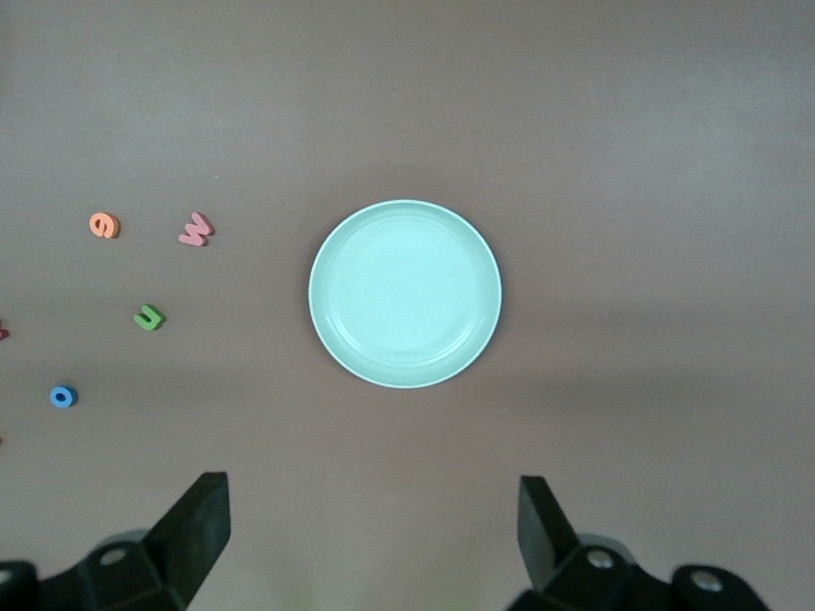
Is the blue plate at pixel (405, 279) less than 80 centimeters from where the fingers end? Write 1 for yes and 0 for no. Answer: 1
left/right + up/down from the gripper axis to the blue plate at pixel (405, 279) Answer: right by 0.9 centimeters / up by 4.7 centimeters
